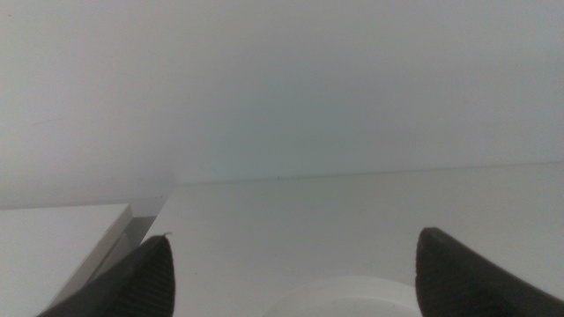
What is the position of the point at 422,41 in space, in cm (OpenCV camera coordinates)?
(20.4, -17.0, 58.2)

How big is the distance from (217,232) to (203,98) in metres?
0.22

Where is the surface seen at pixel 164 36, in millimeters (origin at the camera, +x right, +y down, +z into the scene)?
(-171, -179, 586)

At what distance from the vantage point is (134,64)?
1.975 feet

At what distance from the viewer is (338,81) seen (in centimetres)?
60.6

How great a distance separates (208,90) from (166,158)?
5.45 inches

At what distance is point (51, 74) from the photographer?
23.95 inches

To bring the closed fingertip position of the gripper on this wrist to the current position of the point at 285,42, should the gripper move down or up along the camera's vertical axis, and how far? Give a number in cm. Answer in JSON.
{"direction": "up", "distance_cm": 20.1}

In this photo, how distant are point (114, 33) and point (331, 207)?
0.40 metres

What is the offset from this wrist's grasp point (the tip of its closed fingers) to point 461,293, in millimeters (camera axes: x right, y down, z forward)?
(38, 0, -26)

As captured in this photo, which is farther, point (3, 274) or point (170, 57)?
point (170, 57)

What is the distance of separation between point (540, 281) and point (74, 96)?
654mm

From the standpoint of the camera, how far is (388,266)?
433 mm

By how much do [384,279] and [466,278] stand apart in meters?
0.31

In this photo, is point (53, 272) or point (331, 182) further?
point (331, 182)

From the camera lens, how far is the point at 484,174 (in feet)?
2.06

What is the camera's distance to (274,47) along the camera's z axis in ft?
1.93

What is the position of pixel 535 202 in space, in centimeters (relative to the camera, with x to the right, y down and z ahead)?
(33.8, 5.8, 53.4)

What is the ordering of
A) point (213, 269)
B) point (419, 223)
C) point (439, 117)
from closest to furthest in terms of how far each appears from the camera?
point (213, 269)
point (419, 223)
point (439, 117)

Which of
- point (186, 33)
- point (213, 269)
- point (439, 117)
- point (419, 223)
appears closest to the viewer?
point (213, 269)

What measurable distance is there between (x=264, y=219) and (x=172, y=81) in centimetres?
25.6

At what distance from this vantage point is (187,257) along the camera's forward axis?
0.48 m

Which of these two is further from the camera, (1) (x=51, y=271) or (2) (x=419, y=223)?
(2) (x=419, y=223)

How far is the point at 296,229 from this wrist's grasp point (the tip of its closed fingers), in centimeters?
40.5

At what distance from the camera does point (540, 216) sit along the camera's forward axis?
0.50 meters

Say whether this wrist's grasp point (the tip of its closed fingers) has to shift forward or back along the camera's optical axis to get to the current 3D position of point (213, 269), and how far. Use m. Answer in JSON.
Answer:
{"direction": "forward", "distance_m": 0.333}

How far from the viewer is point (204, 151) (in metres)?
0.66
